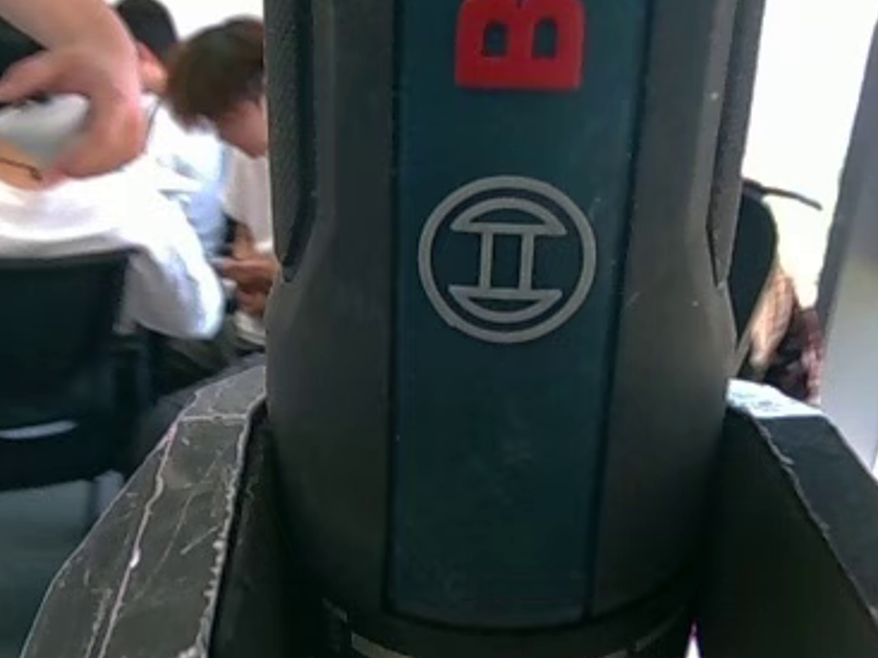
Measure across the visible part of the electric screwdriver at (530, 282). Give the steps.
Actual span ≈ 3.2 cm
Edges: (281, 282), (723, 282)
Apparent span = 723 - 281 = 442 px
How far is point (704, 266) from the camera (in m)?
0.064
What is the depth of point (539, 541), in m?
0.069
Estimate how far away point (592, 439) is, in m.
0.066
